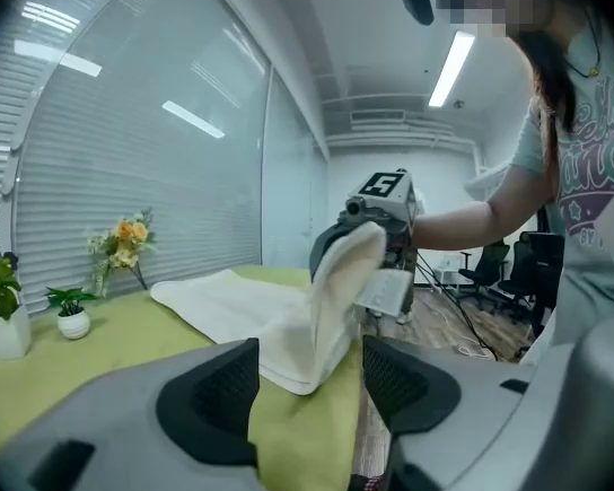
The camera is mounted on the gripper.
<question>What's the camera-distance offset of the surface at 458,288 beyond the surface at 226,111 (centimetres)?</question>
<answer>roughly 159.7 cm</answer>
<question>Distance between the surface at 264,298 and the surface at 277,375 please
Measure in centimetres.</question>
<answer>roughly 22.9 cm</answer>
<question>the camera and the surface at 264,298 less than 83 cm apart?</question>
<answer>yes</answer>
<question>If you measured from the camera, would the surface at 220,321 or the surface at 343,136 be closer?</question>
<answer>the surface at 220,321</answer>
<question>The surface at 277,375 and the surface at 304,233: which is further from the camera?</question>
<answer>the surface at 304,233</answer>
